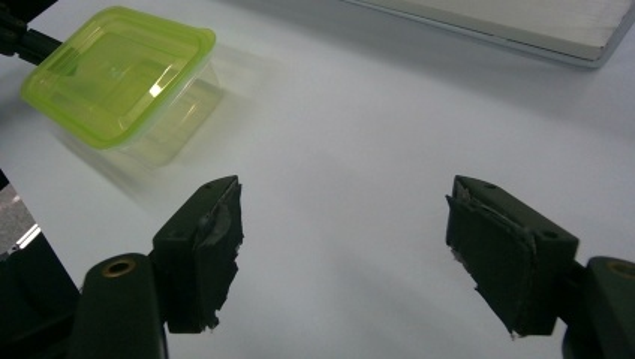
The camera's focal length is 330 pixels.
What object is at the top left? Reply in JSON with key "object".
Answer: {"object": "plastic container with a lid"}
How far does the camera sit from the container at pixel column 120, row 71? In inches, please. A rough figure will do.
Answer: roughly 10 in
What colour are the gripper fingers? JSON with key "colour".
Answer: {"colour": "black"}
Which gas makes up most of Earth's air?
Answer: nitrogen
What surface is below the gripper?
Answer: a smooth white tabletop
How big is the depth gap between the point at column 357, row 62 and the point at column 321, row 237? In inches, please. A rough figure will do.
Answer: roughly 2 in
